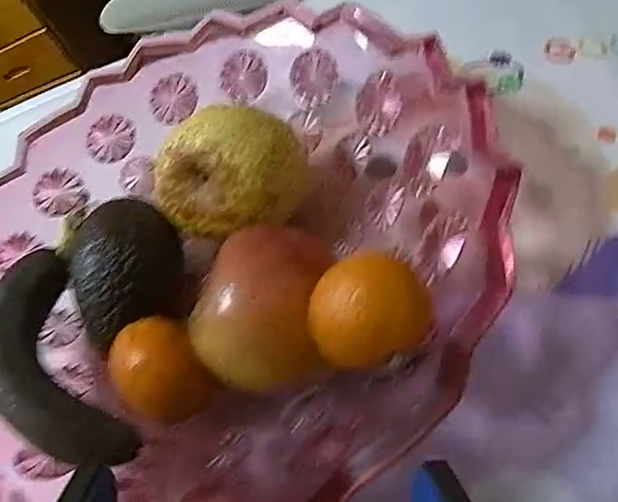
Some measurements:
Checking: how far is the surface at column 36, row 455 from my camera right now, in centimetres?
Approx. 21.1 centimetres.
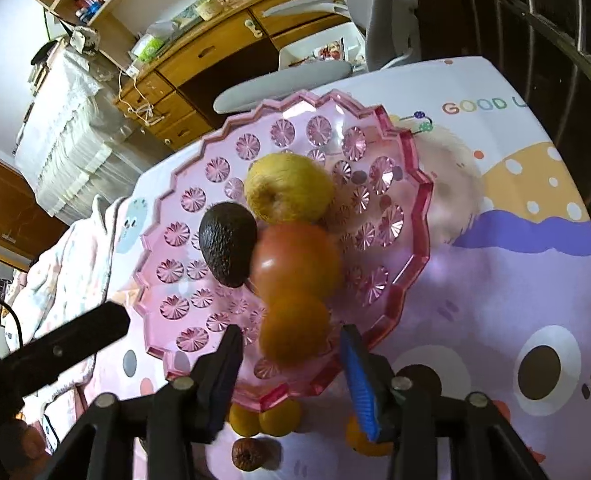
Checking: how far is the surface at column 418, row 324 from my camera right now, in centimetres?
Approx. 17.9 centimetres.
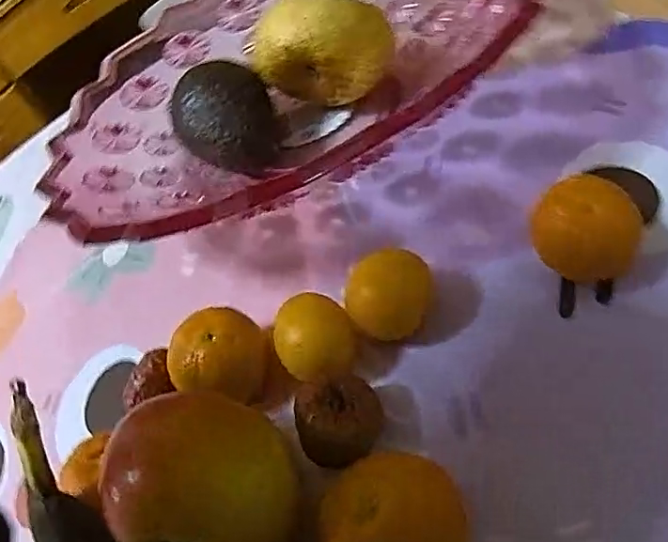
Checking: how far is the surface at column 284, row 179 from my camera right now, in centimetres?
Approx. 19.2 centimetres.
